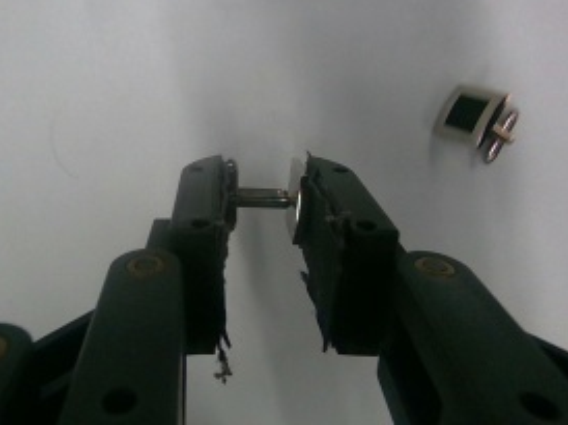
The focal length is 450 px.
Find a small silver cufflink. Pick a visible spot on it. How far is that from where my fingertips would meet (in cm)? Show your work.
Where the fingertips would meet: pixel (254, 202), depth ≈ 11.2 cm
Small silver cufflink: pixel (477, 119), depth ≈ 12.5 cm
Ahead = object depth - fingertip depth = 12.5 - 11.2 = 1.3 cm
Right of the fingertips ≈ 6.3 cm
Down from the fingertips ≈ -2.2 cm
Straight-line distance = √(ahead² + right² + down²) = √(1.3² + 6.3² + (-2.2)²) = 6.8 cm
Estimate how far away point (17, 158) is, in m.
0.134
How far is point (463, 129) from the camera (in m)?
0.128
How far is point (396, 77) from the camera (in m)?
0.133
